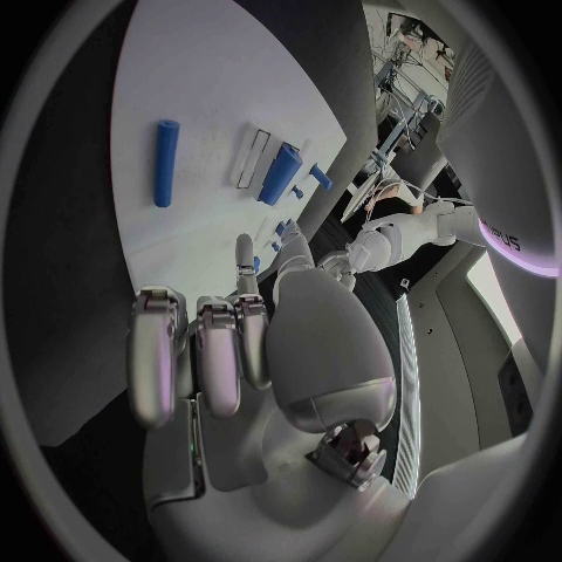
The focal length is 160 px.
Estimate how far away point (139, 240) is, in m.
0.11
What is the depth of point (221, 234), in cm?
21.0
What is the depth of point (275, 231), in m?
0.35
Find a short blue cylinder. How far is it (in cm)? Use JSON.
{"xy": [287, 163], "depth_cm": 15.2}
